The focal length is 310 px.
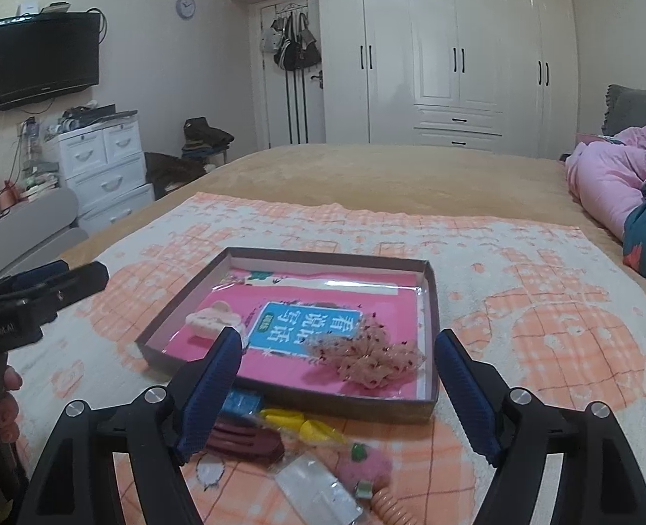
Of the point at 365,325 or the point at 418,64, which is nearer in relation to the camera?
the point at 365,325

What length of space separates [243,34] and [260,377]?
356.0cm

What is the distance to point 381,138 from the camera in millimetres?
2488

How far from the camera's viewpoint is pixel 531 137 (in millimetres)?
2045

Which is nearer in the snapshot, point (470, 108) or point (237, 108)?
point (470, 108)

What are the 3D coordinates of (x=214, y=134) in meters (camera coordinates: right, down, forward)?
(-0.885, -1.022, 2.213)

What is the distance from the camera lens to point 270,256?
44.8 cm

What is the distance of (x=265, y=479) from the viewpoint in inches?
7.40

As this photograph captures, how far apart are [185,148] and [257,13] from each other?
75.60 inches

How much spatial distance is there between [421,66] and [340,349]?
8.556 ft

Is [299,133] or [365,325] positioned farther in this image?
[299,133]

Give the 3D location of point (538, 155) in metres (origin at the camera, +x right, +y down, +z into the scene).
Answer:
(1.889, -0.933, 2.093)

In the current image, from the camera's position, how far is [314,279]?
0.432 m

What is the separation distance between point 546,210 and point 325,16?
2519 millimetres

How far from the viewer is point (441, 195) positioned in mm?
756

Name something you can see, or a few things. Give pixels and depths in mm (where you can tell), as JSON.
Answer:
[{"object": "peach spiral hair tie", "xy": [403, 521]}, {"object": "clear packet", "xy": [319, 496]}, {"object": "pink fluffy clip", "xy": [365, 469], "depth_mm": 169}, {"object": "shallow box", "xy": [429, 288]}, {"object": "pink scrunchie", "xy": [368, 356], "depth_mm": 265}]

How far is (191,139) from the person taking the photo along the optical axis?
2202 mm

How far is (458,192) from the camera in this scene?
77.8cm
